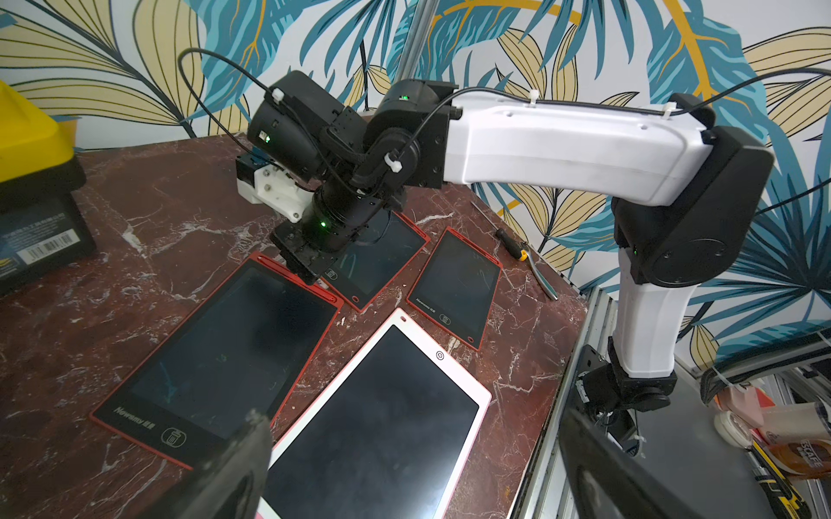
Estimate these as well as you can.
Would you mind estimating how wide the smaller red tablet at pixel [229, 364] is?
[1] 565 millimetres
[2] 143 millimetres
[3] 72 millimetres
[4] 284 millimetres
2
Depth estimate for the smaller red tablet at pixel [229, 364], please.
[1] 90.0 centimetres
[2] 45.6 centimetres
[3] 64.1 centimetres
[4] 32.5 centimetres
4
